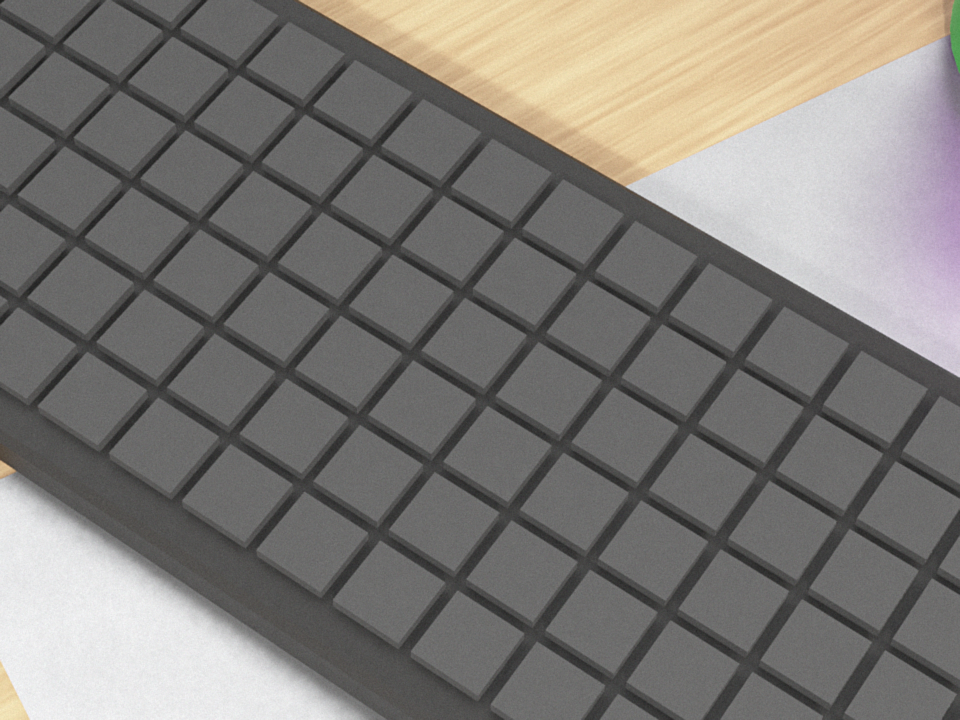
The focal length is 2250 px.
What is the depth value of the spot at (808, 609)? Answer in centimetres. 44.7
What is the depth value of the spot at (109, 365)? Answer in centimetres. 47.5
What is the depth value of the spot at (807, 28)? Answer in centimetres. 54.3
